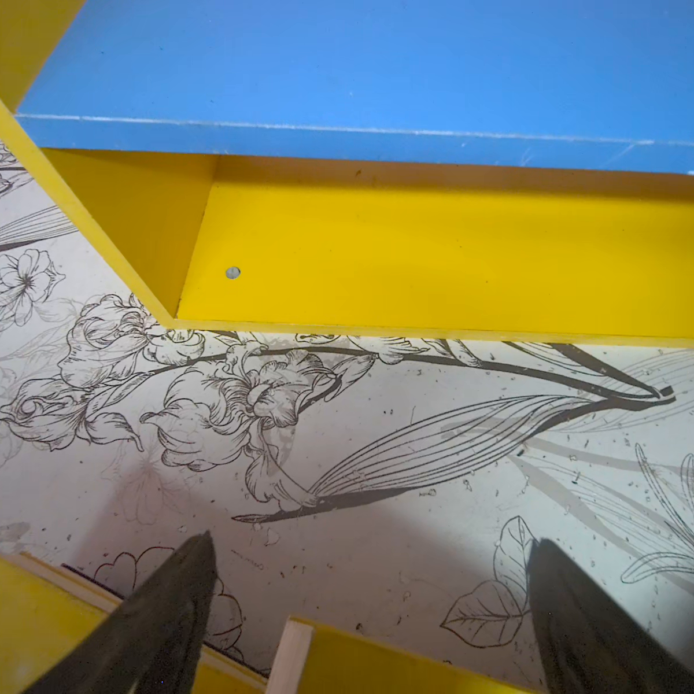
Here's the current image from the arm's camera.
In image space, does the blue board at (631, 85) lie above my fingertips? Yes
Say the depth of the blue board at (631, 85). 147mm
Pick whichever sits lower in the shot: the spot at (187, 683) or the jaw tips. The spot at (187, 683)
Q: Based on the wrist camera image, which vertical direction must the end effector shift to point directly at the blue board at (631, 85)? Up
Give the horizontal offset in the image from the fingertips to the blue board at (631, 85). 102mm to the right
